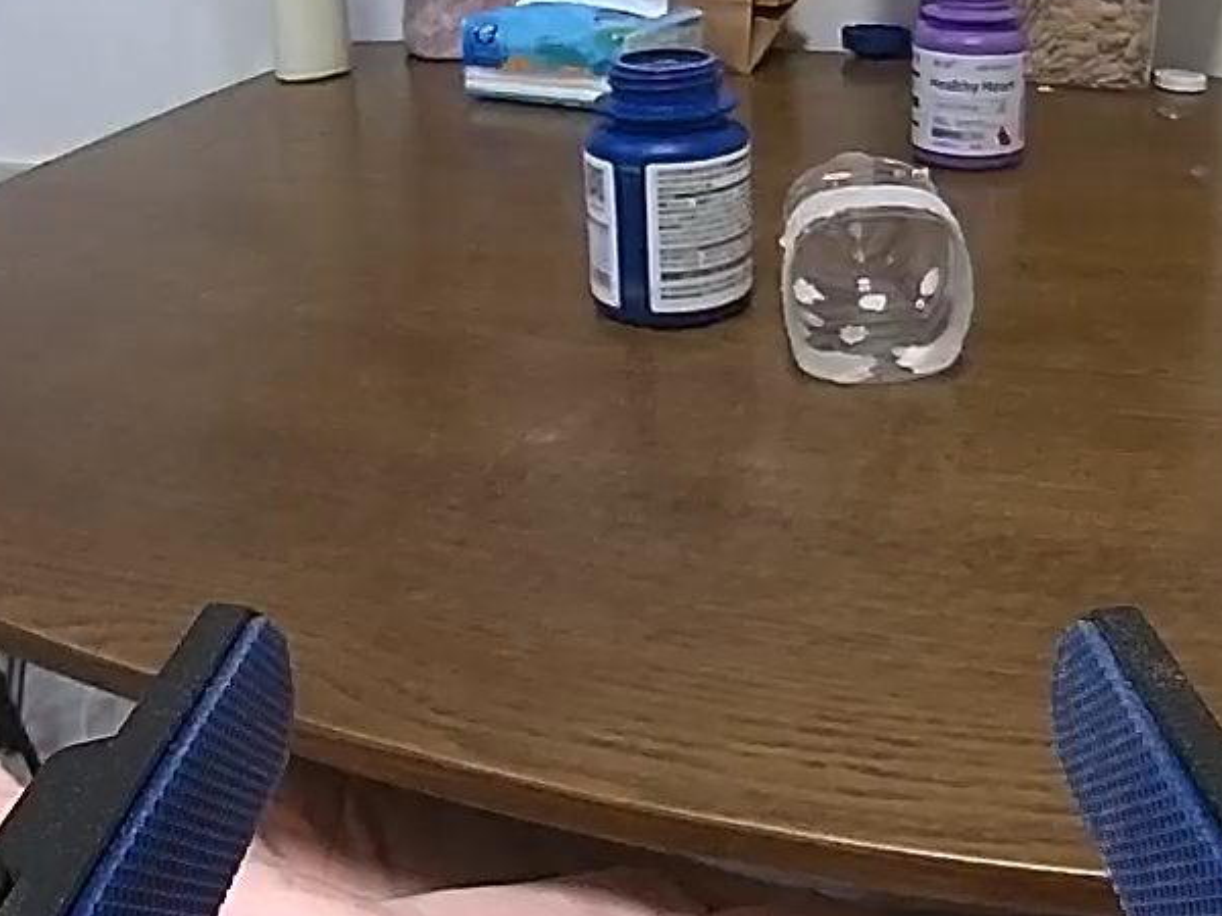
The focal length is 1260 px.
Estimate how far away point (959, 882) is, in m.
0.23
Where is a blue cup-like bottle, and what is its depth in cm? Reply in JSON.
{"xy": [674, 245], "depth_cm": 46.6}
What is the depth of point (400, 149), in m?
0.75
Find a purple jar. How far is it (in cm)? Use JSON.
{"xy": [970, 52], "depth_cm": 64.4}
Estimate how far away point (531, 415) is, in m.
0.42
